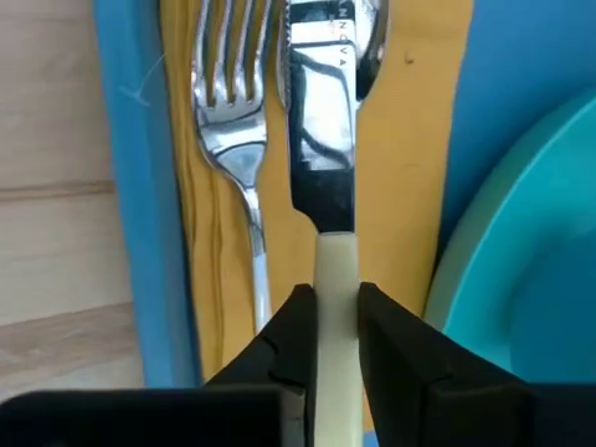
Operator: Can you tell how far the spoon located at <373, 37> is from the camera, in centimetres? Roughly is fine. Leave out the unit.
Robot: 14
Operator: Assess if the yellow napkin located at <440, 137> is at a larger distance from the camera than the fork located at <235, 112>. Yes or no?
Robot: yes
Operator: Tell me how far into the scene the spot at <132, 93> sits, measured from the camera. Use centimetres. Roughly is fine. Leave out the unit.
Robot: 11
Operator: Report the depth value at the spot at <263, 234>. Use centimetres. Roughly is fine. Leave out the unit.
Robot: 16
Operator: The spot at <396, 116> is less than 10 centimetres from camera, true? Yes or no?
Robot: no
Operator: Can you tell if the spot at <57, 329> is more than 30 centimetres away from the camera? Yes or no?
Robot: no
